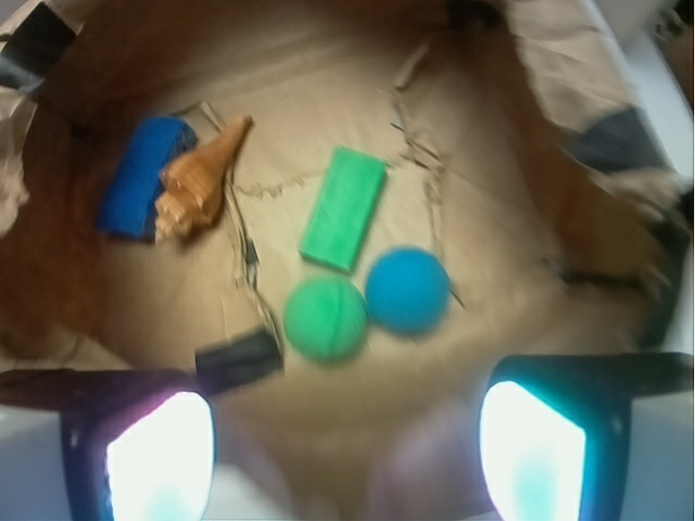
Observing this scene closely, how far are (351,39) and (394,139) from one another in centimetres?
6.9

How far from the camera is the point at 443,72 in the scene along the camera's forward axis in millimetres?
206

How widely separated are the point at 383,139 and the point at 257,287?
0.366 ft

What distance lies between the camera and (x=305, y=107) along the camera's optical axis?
0.701 feet

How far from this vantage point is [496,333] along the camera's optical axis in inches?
7.22

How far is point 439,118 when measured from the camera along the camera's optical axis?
204 mm

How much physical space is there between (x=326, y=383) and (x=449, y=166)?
13.6 cm

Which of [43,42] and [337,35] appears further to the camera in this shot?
[337,35]

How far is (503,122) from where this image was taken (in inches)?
7.74

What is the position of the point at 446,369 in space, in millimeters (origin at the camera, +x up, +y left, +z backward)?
(-53, -59, -181)

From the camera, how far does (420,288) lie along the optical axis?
0.546 feet

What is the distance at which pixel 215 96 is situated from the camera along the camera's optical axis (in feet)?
0.712

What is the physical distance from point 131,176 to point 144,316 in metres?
0.081

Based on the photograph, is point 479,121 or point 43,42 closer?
point 43,42

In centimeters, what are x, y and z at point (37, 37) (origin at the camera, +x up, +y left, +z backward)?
(9.6, 12.2, -13.2)

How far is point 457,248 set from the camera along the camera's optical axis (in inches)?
7.55

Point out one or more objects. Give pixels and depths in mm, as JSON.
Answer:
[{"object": "green ball", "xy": [327, 317], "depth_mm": 172}, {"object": "green block", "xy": [344, 207], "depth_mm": 194}]
